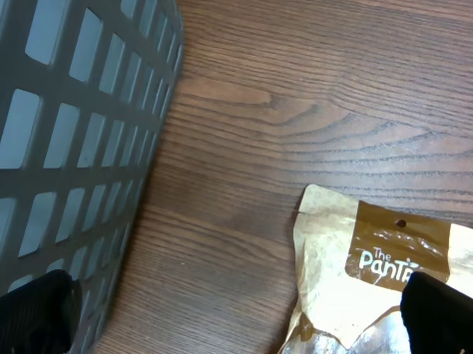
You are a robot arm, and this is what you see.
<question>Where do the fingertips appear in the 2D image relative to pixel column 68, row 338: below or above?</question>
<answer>above</answer>
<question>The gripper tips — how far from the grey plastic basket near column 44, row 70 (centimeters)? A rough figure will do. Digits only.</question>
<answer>11</answer>
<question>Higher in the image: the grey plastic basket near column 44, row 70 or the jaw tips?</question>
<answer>the grey plastic basket near column 44, row 70</answer>
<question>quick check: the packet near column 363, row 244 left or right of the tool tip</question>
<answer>right</answer>
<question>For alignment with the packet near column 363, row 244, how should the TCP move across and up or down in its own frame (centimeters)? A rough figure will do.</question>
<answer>10 right, 8 down</answer>
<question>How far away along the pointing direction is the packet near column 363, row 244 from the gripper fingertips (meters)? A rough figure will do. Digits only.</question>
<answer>0.12</answer>
